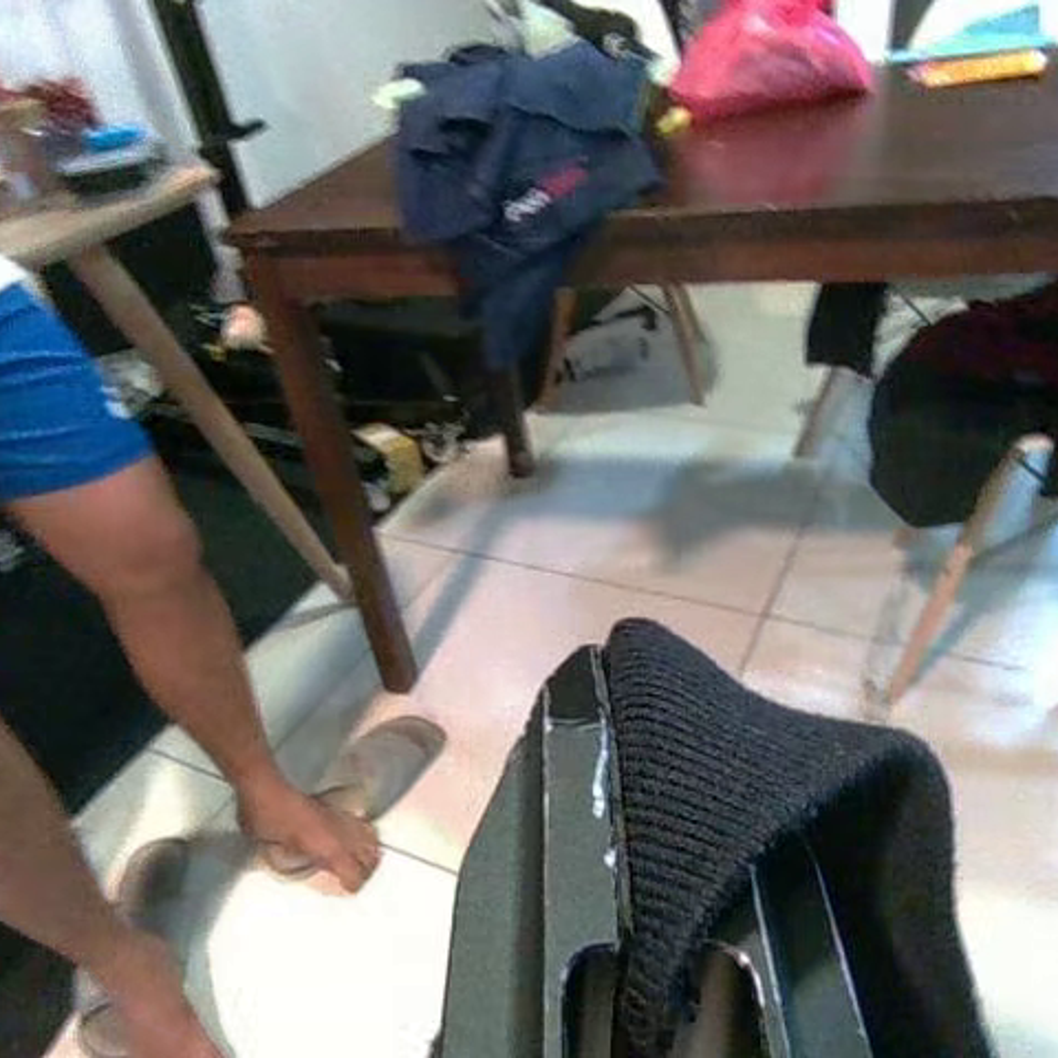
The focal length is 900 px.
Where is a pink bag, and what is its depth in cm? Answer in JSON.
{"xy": [761, 56], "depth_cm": 93.6}
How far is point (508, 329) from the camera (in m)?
0.845
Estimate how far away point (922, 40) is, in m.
1.188
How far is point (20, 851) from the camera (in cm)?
75.9
